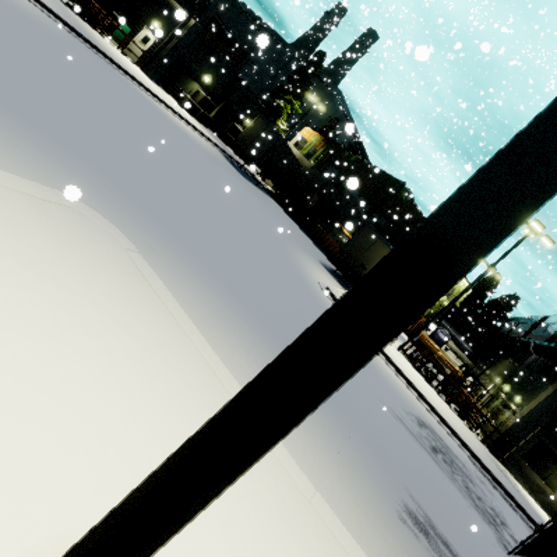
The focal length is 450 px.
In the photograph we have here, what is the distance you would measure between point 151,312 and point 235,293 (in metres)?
4.49

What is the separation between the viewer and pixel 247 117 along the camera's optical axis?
41236mm

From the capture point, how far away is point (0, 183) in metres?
5.39

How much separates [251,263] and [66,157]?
6703 mm

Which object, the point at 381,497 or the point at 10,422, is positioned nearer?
the point at 10,422

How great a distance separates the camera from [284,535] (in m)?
4.68

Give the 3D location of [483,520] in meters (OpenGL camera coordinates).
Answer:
(5.85, -6.81, -12.84)

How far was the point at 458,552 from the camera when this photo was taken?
30.4 feet

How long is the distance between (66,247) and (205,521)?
3.52 m

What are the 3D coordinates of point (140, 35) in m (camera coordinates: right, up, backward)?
(-9.71, 17.24, -31.08)

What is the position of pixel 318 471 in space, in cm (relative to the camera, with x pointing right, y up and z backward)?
(64, -295, -705)

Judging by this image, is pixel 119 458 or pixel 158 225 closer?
pixel 119 458

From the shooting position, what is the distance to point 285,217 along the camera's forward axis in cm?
3624

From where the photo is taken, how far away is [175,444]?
4.41 meters

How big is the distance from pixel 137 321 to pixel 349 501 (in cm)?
435

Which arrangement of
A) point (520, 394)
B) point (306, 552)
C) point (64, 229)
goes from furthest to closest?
point (520, 394) > point (64, 229) > point (306, 552)

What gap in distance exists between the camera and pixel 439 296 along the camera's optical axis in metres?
1.17

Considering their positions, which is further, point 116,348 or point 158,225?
point 158,225

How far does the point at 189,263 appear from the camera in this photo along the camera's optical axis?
9.49 metres

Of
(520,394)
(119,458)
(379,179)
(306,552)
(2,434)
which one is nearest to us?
(2,434)

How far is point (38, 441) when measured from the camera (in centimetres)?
330

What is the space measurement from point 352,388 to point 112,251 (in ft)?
26.5

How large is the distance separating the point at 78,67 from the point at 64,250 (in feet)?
43.9
